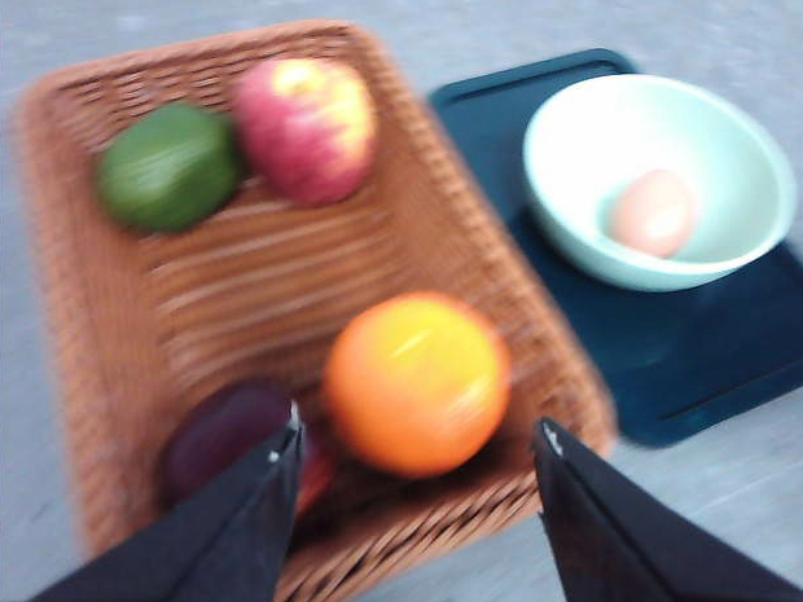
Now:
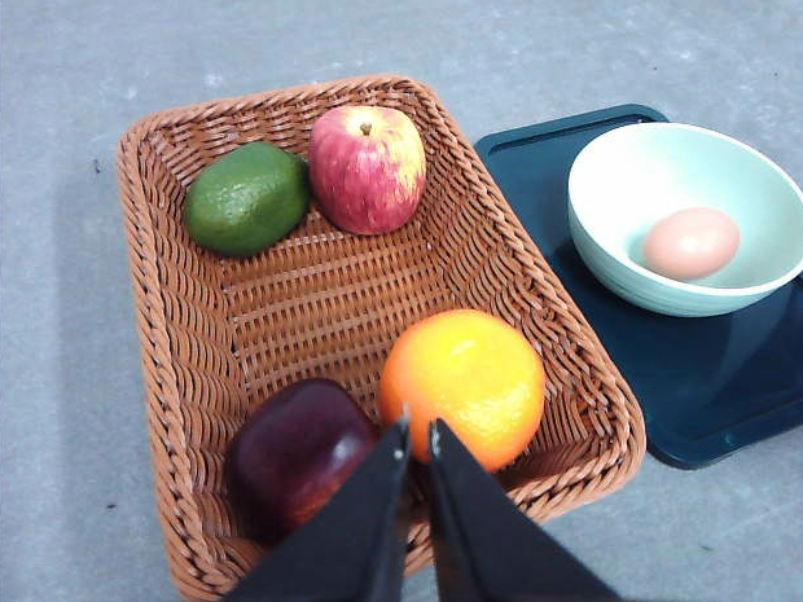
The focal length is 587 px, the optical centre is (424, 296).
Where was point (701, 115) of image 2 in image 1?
[671, 61]
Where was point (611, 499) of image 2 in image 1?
hidden
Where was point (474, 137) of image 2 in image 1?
[427, 89]
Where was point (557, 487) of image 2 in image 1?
[520, 488]
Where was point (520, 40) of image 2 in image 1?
out of view
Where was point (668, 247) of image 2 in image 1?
[634, 217]
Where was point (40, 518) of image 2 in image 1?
out of view
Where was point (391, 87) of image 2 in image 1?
[332, 33]
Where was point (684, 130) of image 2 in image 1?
[651, 83]
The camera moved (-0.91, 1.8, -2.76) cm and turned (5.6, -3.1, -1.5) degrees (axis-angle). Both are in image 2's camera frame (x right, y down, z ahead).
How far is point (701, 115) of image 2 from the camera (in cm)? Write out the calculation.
Same point in image 1: (671, 61)
Lens distortion: small
Without the rotation = (671, 61) rotated by (-5.6, 3.1, 1.5) degrees = (706, 127)
Parallax in y = 127 - 115 = 12 px
Pixels from centre = 127 - 296 = -169 px
Depth = (focal length * move down - pixels from centre * move ahead) / parallax = (587 * 1.8 - (-169) * (-2.76)) / 12 = (1056.6 - 466.44) / 12 = 590.16 / 12 = 49.2 cm
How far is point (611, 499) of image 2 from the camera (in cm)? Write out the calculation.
Same point in image 1: hidden, so can't triangulate
Depth by eye: about 29.6 cm
